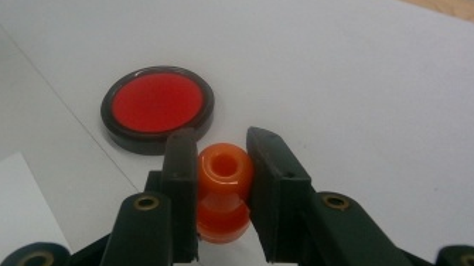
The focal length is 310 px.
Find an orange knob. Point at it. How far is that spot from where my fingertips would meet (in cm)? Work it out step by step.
Where the fingertips would meet: at (219, 154), depth ≈ 11.2 cm
Orange knob: at (225, 166), depth ≈ 9.4 cm
Forward = object depth − fingertip depth = 9.4 − 11.2 = -1.8 cm
Right of the fingertips ≈ 0.1 cm
Down from the fingertips ≈ 0.2 cm
Total distance = √(forward² + right² + down²) = √((-1.8)² + 0.1² + 0.2²) = 1.8 cm
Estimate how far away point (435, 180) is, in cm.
15.5
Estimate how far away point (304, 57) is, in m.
0.233
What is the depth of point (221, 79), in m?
0.218
